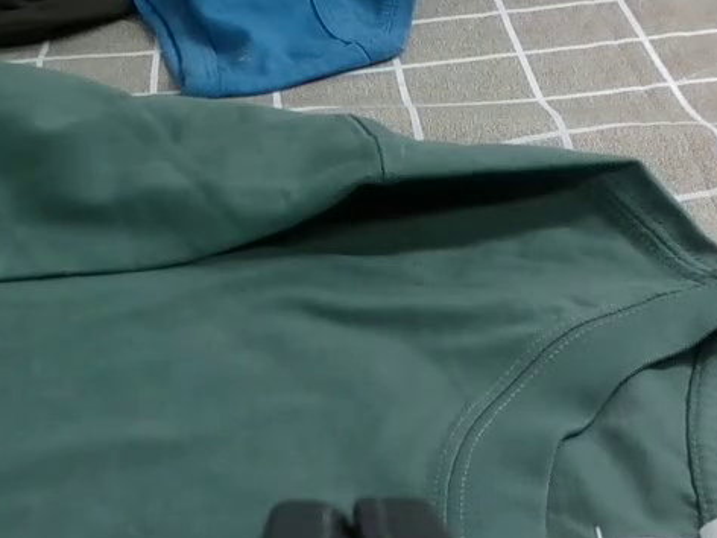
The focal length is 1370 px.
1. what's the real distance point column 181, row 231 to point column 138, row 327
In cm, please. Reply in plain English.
I'd say 4.0 cm.
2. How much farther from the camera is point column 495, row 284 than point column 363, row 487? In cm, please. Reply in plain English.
Point column 495, row 284 is 6.1 cm farther back.
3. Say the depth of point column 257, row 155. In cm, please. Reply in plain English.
It's about 45.0 cm away.
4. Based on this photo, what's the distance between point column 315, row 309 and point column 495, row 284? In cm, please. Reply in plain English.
approx 5.5 cm
